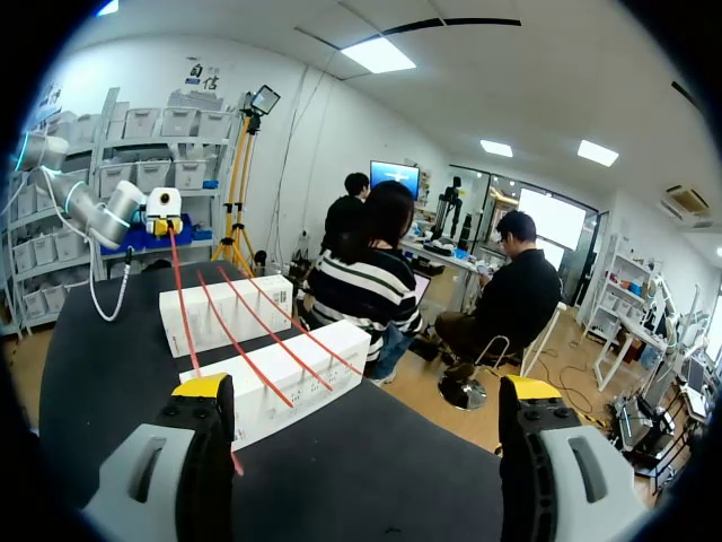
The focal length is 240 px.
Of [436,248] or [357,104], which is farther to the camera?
[357,104]

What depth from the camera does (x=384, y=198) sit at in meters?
0.826

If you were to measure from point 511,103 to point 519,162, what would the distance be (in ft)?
8.169

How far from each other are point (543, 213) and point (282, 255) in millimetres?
2906

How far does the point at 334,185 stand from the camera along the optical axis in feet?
10.273

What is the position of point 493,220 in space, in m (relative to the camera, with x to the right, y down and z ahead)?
(3.148, -1.388, 5.221)

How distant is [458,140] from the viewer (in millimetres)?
4019

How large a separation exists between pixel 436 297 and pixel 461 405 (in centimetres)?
204.7

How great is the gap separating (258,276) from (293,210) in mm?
1078

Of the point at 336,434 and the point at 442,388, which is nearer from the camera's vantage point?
the point at 336,434

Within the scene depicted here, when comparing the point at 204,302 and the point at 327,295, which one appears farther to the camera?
the point at 327,295

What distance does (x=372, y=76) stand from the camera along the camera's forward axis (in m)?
2.216

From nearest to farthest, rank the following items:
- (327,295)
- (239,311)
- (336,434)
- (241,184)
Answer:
(336,434)
(239,311)
(327,295)
(241,184)

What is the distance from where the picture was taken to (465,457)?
0.863ft

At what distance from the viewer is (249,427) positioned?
0.224m

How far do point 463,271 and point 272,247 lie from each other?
2.193 meters

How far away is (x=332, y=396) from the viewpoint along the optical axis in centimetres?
34.1

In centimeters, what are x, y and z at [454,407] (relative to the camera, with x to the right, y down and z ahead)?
(55.6, 83.3, 128.4)

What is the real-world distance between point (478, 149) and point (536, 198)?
11.249ft

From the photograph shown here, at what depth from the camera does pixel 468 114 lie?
8.688 feet

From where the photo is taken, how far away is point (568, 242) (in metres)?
1.393

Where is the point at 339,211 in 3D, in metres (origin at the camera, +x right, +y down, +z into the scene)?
(-0.227, -0.524, 1.869)

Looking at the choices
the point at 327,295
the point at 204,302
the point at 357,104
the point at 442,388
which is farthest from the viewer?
the point at 357,104
